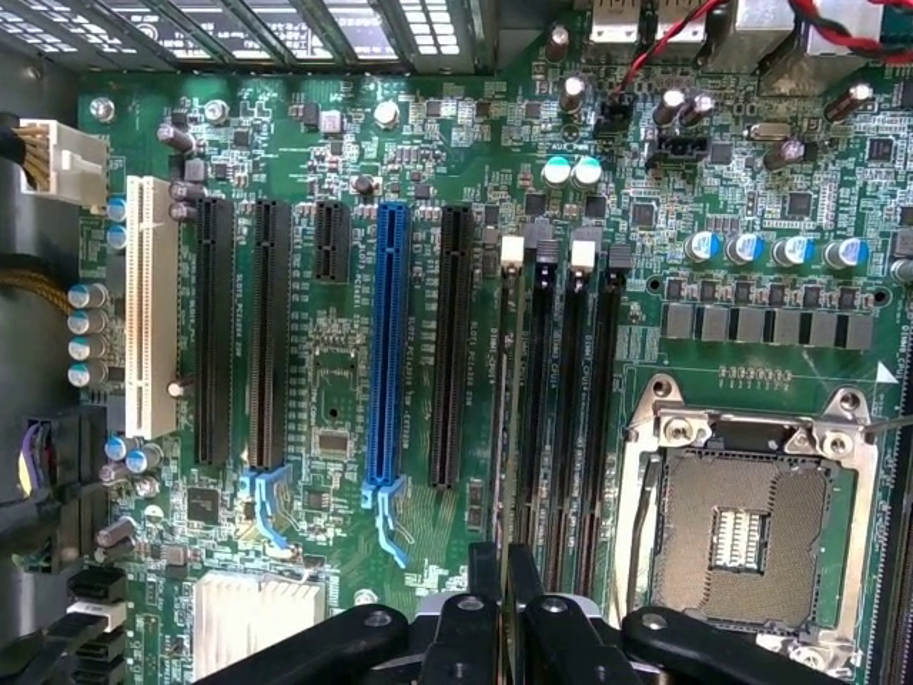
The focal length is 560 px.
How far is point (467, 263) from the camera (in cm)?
17.6
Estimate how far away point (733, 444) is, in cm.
17.8
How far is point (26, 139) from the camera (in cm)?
16.5
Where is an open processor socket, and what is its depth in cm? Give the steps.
Position in the image: (742, 537)
Opposite edges: (620, 509), (868, 534)
Size in pixels = sqrt((868 - 620)^2 + (534 - 509)^2) = 249 px
True size ≈ 7.7 cm
Distance = focal length * true size / size in pixels = 560 * 7.7 / 249 = 17.3 cm
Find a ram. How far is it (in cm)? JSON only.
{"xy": [509, 428], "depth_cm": 18.4}
